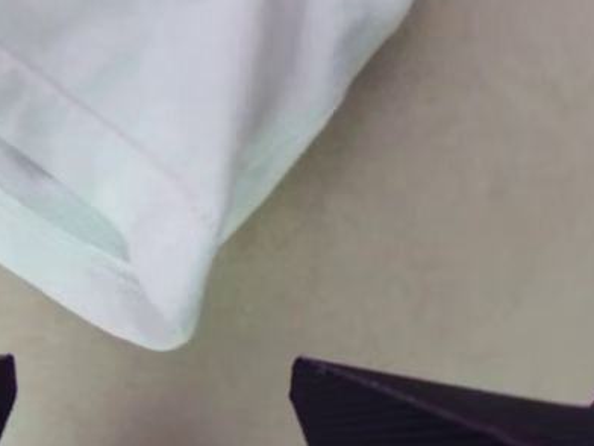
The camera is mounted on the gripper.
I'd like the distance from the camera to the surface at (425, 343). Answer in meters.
Around 0.195 meters.

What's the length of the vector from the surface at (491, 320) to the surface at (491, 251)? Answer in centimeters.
Around 3.0 centimeters.

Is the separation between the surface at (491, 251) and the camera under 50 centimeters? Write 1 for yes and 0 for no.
1

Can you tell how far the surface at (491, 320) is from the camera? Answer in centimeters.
Around 20.6 centimeters.

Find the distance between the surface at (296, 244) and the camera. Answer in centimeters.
Around 16.9 centimeters.

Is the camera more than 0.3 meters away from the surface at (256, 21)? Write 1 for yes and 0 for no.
0

